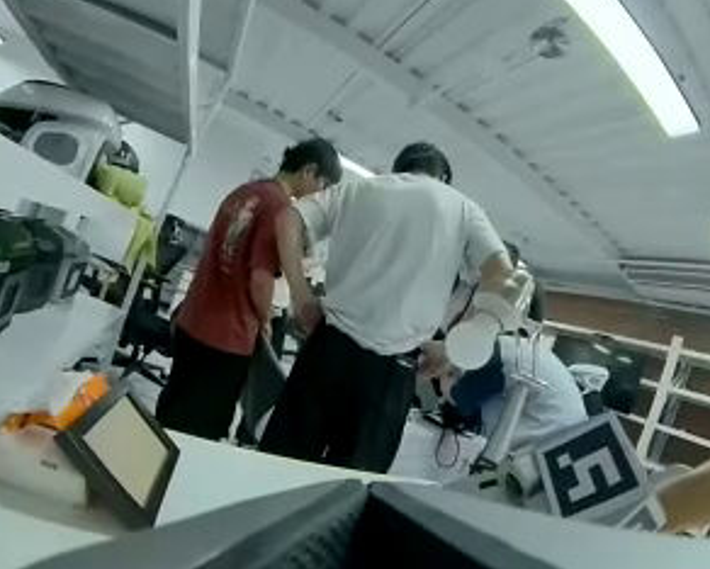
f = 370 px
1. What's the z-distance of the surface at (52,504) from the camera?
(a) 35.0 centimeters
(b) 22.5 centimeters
b
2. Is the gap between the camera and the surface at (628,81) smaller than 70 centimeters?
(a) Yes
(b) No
b
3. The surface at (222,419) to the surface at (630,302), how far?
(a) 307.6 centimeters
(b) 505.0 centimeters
b
